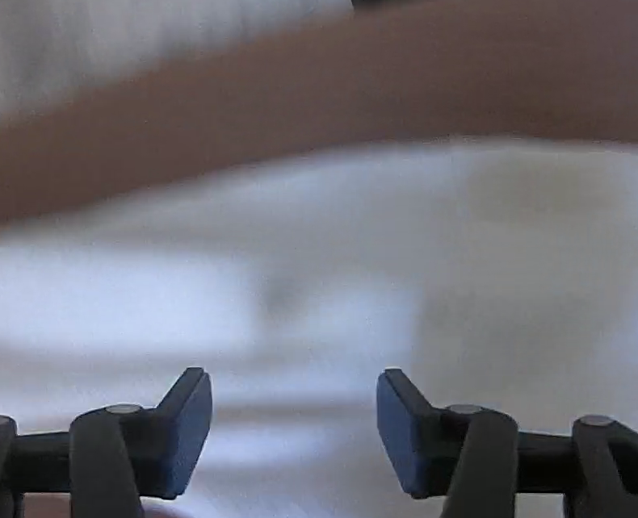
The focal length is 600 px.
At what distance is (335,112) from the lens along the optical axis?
1.341ft

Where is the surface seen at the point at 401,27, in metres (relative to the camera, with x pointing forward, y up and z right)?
(0.492, 0.197, 0.072)

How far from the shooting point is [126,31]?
54.2 cm

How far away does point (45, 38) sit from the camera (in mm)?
496

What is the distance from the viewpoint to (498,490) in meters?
0.077

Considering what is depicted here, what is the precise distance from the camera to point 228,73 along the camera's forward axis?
431 mm

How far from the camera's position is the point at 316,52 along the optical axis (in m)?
0.457

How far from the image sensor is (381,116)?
410 millimetres

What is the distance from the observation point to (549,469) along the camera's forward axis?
3.50 inches

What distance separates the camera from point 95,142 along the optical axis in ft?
1.219

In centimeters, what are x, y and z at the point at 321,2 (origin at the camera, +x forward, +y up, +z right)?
(63.3, 28.3, 0.4)
